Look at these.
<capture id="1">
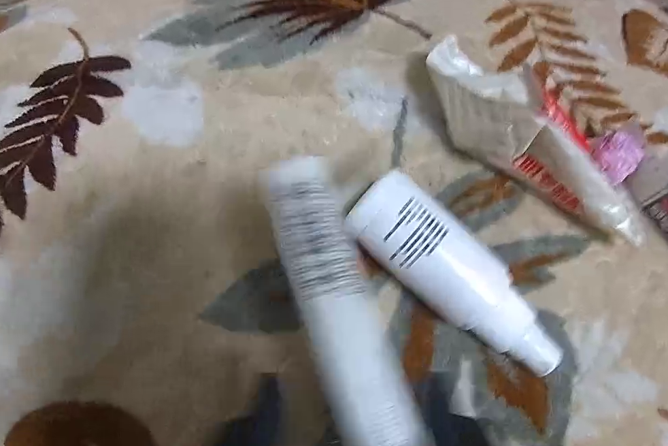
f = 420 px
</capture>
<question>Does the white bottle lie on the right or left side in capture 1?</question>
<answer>right</answer>
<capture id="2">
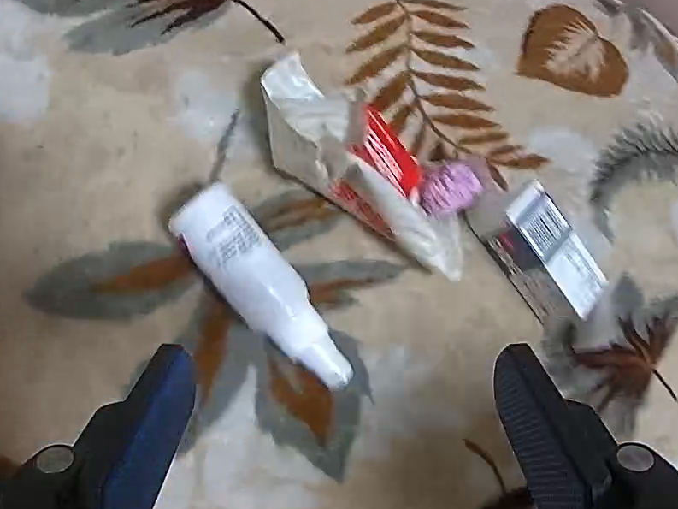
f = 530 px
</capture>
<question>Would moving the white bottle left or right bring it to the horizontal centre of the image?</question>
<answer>right</answer>
